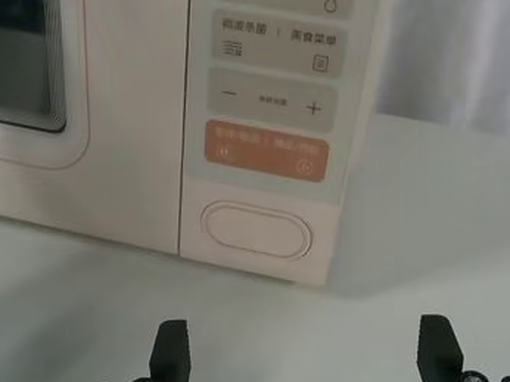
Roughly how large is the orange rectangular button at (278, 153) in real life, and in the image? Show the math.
Actual span ≈ 5.8 cm
Edge pixels: (205, 139), (325, 162)
Apparent span = √((325 − 205)² + (162 − 139)²) = 122 px
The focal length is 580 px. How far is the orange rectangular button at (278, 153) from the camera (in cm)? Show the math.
Distance = focal length × actual span / apparent span = 580 × 5.8 / 122 = 27.6 cm
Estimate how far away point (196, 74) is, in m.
0.265
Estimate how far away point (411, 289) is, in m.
0.336
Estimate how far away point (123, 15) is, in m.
0.261
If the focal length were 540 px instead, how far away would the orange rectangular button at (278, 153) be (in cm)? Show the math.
Distance = focal length × actual span / apparent span = 540 × 5.8 / 122 = 25.7 cm
